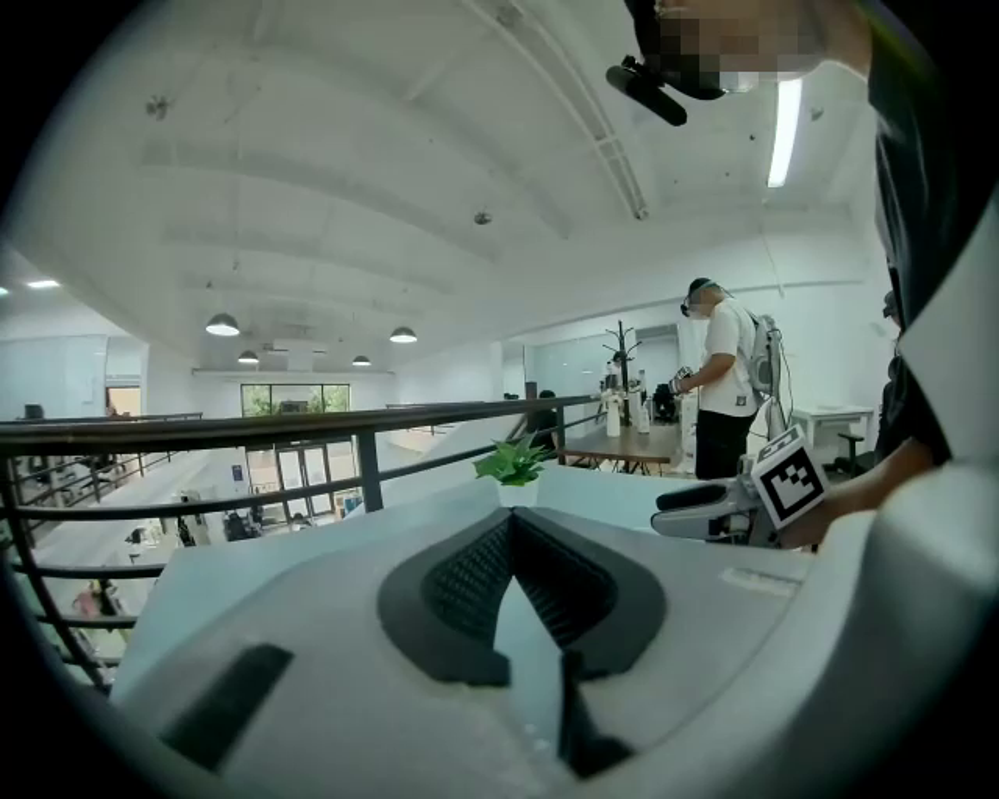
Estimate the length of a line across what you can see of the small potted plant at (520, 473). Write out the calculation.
True size ≈ 14.4 cm
Opposite edges: (496, 447), (536, 491)
Size in the image = √((536 - 496)² + (491 - 447)²) = 59 px
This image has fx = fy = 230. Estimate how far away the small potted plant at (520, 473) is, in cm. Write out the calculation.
Distance from the camera = focal length · true size / size in the image = 230 · 14.4 / 59 = 56.1 cm
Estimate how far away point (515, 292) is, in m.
4.091
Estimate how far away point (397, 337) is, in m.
4.191
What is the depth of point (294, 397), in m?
4.635
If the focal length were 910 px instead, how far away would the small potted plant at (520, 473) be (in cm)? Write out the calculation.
Distance from the camera = focal length · true size / size in the image = 910 · 14.4 / 59 = 222.1 cm
